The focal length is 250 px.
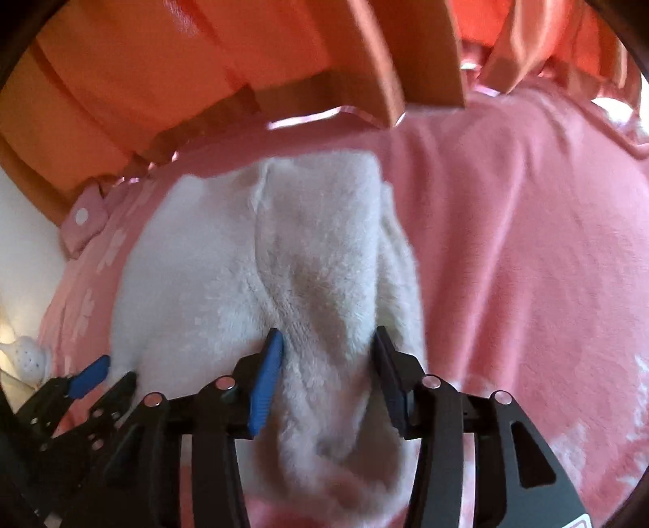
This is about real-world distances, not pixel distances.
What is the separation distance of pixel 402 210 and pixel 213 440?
0.19 m

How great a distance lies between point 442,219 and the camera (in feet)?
0.57

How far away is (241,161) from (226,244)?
0.696ft

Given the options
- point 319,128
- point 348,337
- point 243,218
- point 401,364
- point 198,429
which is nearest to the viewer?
point 198,429

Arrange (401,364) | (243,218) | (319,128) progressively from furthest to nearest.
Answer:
(319,128), (243,218), (401,364)

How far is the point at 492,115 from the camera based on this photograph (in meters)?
0.22

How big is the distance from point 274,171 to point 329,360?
0.15 meters

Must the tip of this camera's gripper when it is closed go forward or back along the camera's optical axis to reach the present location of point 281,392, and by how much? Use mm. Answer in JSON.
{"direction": "back", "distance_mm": 28}

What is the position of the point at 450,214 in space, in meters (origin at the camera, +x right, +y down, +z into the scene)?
(0.098, -0.045, 0.173)

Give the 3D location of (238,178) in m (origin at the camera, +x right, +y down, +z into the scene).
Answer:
(-0.073, -0.082, 0.197)

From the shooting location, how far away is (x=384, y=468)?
0.09 meters

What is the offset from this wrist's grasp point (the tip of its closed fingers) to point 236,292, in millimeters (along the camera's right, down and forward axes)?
(-50, -26, 6)

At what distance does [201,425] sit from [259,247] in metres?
0.11

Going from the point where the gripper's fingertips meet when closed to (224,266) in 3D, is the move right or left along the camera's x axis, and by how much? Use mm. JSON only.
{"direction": "left", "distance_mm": 63}

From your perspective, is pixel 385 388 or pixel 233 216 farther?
pixel 233 216

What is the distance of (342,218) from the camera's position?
139mm

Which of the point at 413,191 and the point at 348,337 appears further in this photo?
the point at 413,191

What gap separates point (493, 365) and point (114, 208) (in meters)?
0.75

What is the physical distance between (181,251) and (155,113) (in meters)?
0.38

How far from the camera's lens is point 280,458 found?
93 mm

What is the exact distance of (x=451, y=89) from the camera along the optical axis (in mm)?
220

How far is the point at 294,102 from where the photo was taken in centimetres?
30.7

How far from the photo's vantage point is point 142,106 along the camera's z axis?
29.4 cm

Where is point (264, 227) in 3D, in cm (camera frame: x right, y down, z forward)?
(-3.7, -2.9, 15.5)

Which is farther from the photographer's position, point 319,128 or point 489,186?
point 319,128

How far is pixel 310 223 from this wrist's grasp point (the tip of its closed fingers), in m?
0.07

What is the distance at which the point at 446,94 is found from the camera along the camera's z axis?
23.2 cm
